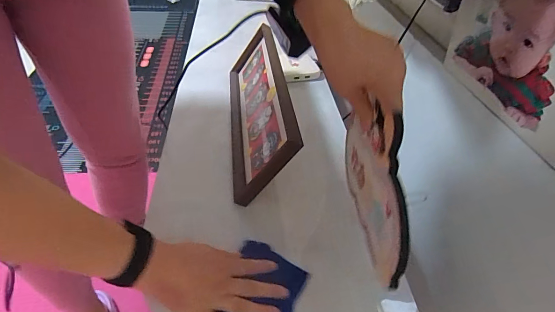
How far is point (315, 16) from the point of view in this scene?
12.86 inches

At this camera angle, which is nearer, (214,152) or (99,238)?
(99,238)

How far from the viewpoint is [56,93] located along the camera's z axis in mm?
491

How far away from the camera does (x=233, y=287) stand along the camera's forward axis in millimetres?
416

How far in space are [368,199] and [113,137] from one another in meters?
0.414

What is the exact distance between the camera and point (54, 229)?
0.289 meters

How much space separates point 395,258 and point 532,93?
0.894 ft

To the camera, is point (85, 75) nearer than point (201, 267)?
No

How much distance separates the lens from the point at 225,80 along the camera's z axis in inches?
31.29

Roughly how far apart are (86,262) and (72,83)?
1.035 feet

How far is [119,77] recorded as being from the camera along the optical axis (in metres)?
0.538

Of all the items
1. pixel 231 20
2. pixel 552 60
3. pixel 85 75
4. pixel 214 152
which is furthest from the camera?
pixel 231 20

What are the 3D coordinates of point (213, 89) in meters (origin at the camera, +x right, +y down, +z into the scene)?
(-0.152, -0.157, 0.784)

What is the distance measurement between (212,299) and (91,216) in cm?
17.0

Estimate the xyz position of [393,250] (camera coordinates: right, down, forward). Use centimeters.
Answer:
(10.3, 8.4, 31.7)

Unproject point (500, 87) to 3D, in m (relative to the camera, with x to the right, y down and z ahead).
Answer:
(0.287, -0.090, 0.463)

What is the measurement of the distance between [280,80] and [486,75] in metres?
0.298

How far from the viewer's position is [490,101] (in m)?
0.490

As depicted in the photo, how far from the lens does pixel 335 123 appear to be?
0.728m

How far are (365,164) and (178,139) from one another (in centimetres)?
39.6

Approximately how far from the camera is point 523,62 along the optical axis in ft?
1.382

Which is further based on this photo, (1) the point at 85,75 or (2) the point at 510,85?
(1) the point at 85,75

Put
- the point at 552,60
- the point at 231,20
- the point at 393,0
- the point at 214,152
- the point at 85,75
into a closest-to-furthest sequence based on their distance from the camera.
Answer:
the point at 552,60 → the point at 85,75 → the point at 214,152 → the point at 393,0 → the point at 231,20
